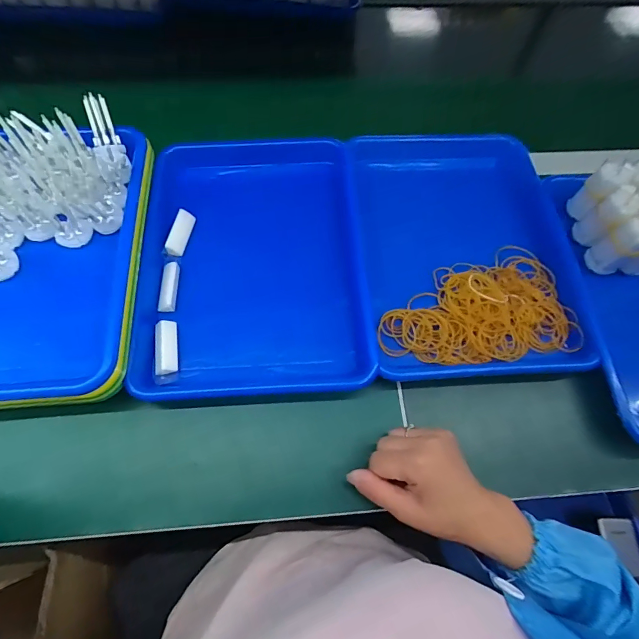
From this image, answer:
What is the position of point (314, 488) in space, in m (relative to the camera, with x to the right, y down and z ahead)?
(-0.005, 0.166, 0.373)

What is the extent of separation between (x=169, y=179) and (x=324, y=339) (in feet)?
0.937

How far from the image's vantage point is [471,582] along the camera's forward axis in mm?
258

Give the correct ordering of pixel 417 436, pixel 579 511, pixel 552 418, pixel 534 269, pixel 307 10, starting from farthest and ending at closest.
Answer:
pixel 307 10 > pixel 579 511 > pixel 534 269 > pixel 552 418 > pixel 417 436

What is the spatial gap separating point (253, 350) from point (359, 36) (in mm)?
701

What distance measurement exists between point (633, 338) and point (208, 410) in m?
0.846

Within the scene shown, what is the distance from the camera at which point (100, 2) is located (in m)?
0.645

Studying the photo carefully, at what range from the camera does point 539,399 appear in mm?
391

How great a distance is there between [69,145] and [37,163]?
0.040m

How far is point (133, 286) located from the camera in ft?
1.279

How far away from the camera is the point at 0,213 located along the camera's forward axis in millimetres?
403

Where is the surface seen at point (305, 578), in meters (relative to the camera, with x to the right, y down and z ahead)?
(-0.012, 0.213, 0.312)

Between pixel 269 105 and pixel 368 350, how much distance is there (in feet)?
2.385

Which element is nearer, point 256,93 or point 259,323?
point 259,323

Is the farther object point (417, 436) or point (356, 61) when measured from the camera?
point (356, 61)

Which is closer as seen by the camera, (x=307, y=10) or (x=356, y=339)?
(x=356, y=339)

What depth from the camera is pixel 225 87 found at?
0.840 m

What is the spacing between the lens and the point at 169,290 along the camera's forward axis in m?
0.415

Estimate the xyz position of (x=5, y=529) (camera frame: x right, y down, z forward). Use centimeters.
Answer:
(-29.4, 19.6, 35.5)

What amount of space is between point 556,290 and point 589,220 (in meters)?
0.099

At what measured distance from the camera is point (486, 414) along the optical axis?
1.292ft

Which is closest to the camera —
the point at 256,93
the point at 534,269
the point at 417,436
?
the point at 417,436

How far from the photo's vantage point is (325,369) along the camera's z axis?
399 millimetres
